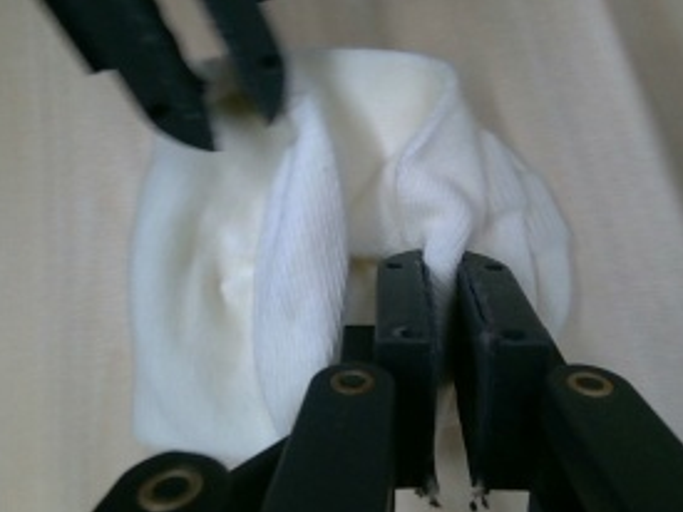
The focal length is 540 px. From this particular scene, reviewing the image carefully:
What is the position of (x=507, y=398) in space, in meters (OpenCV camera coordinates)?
(0.020, 0.017, 0.063)

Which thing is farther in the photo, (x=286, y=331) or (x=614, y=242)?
(x=614, y=242)

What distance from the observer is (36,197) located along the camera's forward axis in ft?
0.493

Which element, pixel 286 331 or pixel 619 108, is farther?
pixel 619 108

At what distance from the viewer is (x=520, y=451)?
2.52 inches

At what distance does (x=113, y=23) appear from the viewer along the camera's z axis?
8.2 centimetres

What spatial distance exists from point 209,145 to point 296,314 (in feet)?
0.102

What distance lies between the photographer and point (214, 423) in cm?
10.7

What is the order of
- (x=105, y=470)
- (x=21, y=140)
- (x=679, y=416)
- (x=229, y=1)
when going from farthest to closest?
1. (x=21, y=140)
2. (x=105, y=470)
3. (x=679, y=416)
4. (x=229, y=1)

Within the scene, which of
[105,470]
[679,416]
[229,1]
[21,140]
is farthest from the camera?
[21,140]

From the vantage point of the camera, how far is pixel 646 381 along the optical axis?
0.108 meters

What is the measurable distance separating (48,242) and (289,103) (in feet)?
0.284

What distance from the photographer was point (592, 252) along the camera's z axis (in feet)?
0.382

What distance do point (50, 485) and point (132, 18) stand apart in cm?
10.7

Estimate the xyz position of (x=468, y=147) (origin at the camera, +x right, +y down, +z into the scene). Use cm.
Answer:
(2.4, -2.1, 10.2)

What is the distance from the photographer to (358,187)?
0.103m

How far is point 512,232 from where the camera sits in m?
0.104

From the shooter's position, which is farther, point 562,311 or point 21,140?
point 21,140

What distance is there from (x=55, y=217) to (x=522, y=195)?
0.119m

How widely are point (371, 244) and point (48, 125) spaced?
0.107 m

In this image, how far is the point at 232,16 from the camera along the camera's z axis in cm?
8.3

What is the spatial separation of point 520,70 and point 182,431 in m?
0.113

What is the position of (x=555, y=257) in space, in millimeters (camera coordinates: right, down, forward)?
(45, 0, 110)
